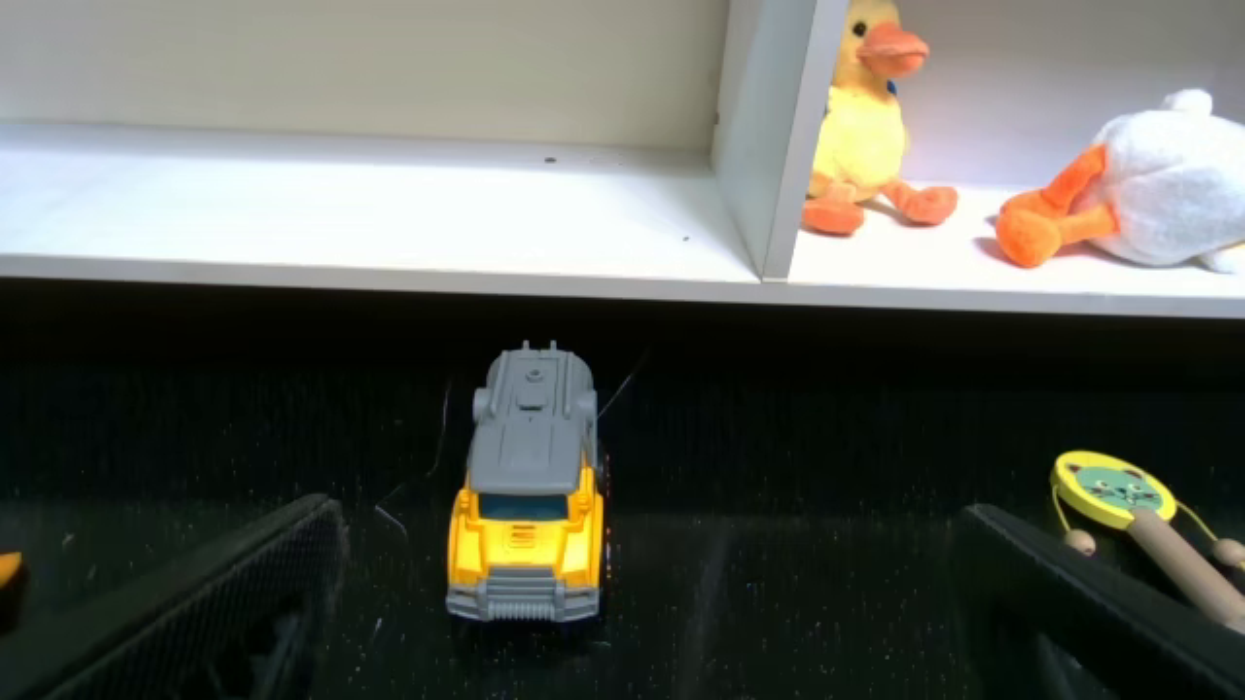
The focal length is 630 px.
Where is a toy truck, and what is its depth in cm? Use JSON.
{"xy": [530, 504], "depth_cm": 23.1}
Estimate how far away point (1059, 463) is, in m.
0.327
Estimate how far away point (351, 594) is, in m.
0.257
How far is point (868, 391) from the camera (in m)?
0.388
